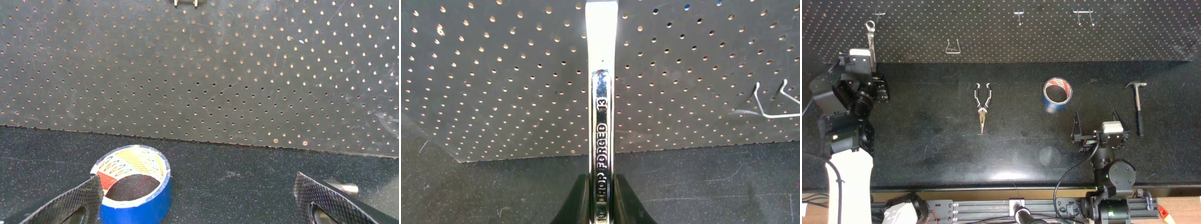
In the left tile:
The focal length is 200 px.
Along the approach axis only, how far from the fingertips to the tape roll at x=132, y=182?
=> About 4.9 inches.
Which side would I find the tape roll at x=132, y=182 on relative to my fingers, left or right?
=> left
